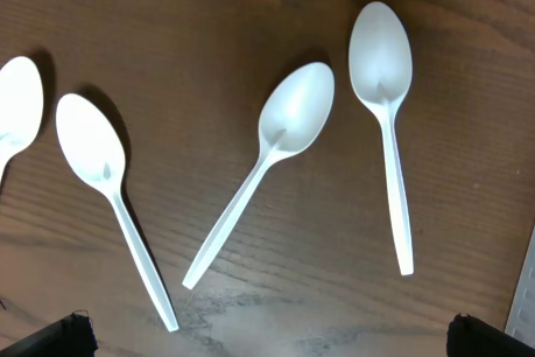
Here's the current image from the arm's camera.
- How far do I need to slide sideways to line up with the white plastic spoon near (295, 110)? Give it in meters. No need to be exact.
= right: 0.02
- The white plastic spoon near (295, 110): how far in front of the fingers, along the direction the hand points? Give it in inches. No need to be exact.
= 6
